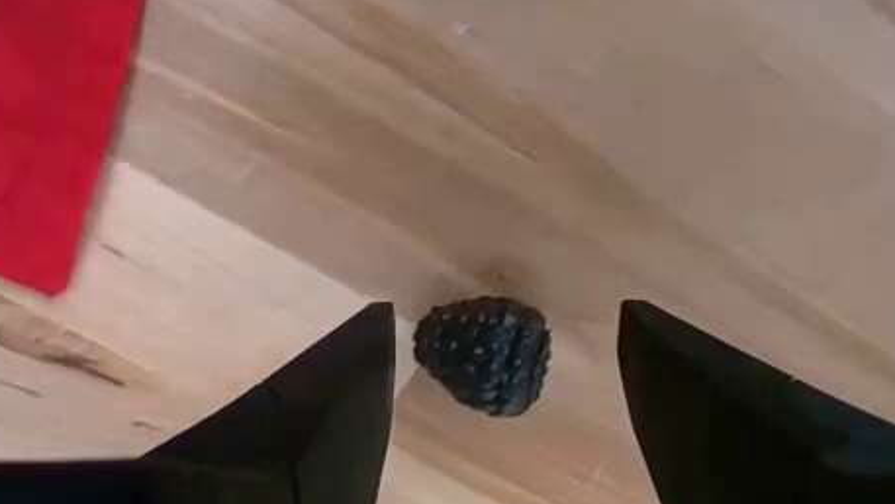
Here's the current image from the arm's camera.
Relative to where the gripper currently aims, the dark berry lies five millimetres to the left and eleven millimetres down.
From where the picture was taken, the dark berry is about one hundred twenty-two millimetres away.
